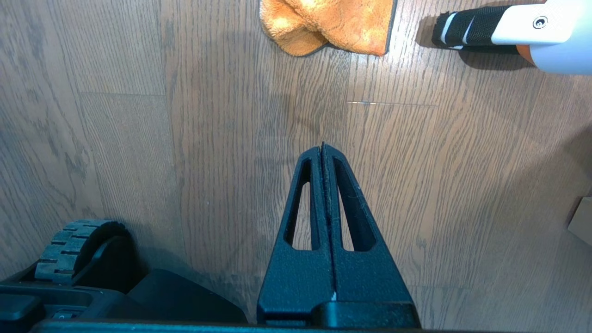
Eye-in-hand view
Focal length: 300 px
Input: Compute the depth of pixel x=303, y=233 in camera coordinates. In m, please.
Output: 0.463 metres
